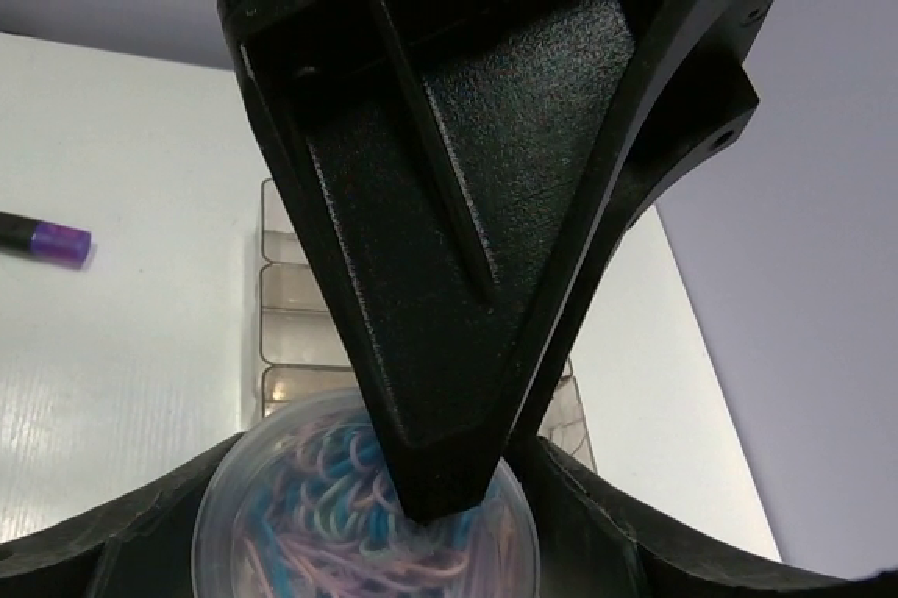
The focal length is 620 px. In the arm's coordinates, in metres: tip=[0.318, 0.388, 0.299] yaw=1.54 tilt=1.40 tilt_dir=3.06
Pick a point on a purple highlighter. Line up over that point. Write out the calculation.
Purple highlighter: pixel (63, 245)
Going straight down, the gripper lands at: (388, 447)
Error right in the picture ~ -0.169 m
Error up in the picture ~ 0.230 m
Picture right, in the arm's axes = (cos(yaw), sin(yaw)) = (cos(1.54), sin(1.54)) = (0.031, 1.000)
Picture up, in the arm's axes = (-sin(yaw), cos(yaw)) = (-1.000, 0.031)
Move = error right * picture right + error up * picture up = -0.169 * (0.031, 1.000) + 0.230 * (-1.000, 0.031) = (-0.235, -0.162) m
New position = tip + move = (0.318, 0.388) + (-0.235, -0.162) = (0.083, 0.226) m
Distance to move = sqrt((-0.235)**2 + (-0.162)**2) = 0.285 m
Lined up before the move (within 0.02 m)? 0.285 >= 0.02, so no
